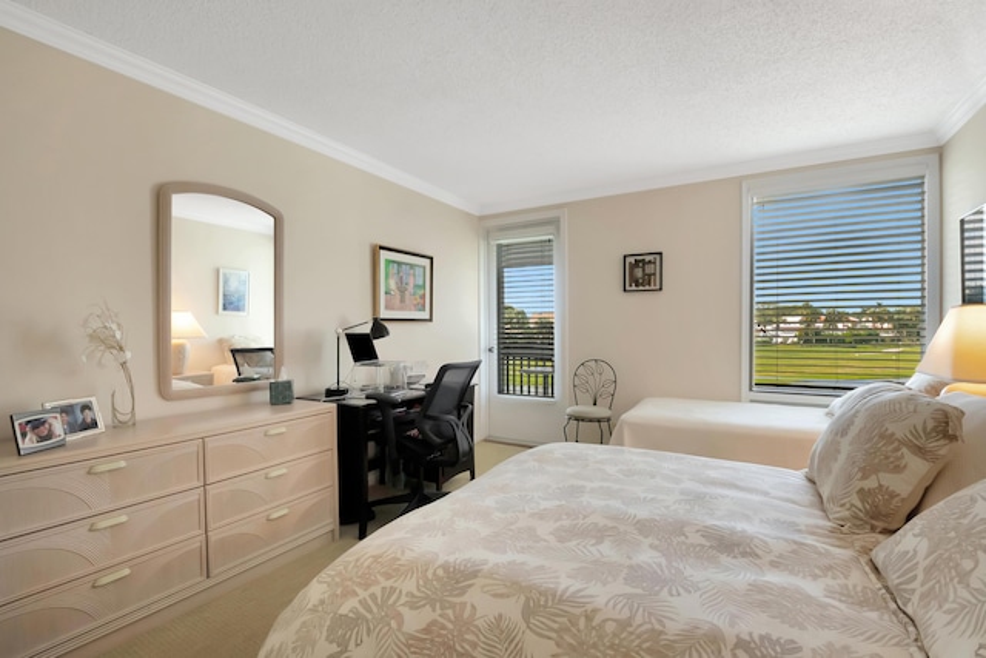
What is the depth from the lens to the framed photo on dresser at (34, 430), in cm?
167.5
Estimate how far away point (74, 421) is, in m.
1.868
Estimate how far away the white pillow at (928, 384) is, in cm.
218.4
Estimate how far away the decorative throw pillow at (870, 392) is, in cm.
166.6
